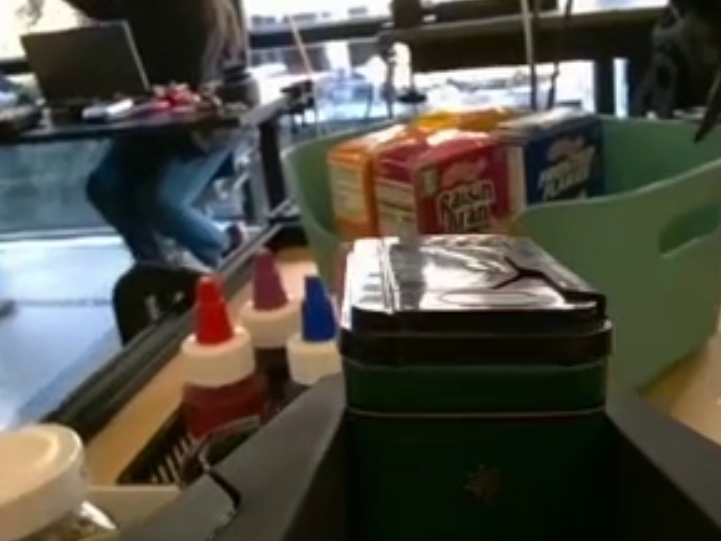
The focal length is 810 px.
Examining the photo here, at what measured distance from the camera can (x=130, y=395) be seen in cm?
49.9

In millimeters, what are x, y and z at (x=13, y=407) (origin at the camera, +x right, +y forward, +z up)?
(-1001, 2361, -397)

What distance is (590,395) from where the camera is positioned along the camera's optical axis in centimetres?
8.7

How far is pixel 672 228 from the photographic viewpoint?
0.423 metres

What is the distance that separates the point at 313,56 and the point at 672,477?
3318mm

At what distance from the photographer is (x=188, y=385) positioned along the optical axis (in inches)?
12.74

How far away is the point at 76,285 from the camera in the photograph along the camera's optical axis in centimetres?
327.3

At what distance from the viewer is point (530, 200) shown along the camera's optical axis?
49.1 centimetres

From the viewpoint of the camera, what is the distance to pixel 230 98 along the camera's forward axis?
2119mm

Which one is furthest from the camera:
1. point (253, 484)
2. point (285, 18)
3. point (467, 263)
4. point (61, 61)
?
point (285, 18)

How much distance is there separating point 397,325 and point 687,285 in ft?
1.229

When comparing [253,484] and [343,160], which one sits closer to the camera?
[253,484]

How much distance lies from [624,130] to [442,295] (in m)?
0.455

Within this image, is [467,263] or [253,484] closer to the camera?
[253,484]

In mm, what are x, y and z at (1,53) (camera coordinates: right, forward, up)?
(-1586, 3607, 961)

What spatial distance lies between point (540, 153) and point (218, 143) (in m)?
1.938

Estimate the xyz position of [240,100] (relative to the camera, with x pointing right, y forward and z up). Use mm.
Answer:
(-310, 2116, 442)

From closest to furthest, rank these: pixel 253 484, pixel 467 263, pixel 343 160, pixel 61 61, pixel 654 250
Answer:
pixel 253 484
pixel 467 263
pixel 654 250
pixel 343 160
pixel 61 61

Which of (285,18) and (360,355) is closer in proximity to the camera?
(360,355)

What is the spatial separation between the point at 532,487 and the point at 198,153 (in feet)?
7.600

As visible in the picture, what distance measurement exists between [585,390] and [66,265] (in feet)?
12.010

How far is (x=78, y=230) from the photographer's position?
3707mm

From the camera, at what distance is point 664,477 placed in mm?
74
